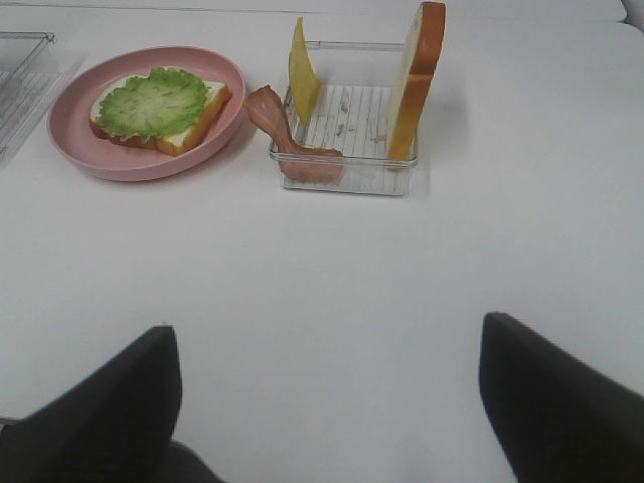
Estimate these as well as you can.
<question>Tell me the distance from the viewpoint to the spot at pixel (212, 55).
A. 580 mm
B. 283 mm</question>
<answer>A</answer>
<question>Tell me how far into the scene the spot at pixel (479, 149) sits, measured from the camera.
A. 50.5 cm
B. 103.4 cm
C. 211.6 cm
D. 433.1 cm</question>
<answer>A</answer>
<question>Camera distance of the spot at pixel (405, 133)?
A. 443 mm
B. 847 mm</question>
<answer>A</answer>
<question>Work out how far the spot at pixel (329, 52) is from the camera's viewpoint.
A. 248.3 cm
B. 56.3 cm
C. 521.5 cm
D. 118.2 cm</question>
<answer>B</answer>
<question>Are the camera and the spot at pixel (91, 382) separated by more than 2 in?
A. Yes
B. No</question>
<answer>A</answer>
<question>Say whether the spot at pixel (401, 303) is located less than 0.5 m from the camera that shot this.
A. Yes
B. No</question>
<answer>A</answer>
